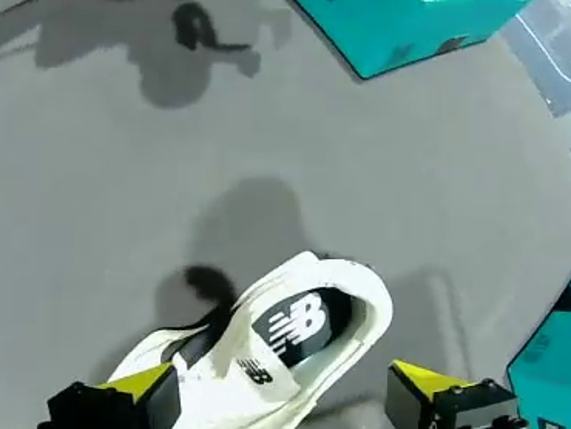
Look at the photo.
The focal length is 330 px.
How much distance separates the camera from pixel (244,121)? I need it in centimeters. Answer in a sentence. From the viewpoint of this photo, pixel (244,121) is 31.6 centimeters away.
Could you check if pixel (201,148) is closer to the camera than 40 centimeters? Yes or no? yes
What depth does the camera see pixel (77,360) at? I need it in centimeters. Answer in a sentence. Looking through the camera, pixel (77,360) is about 24.4 centimeters away.
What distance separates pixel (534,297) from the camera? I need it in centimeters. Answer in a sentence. The depth of pixel (534,297) is 34.3 centimeters.
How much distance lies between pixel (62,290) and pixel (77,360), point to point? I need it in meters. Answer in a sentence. Going straight from pixel (62,290) to pixel (77,360) covers 0.069 meters.
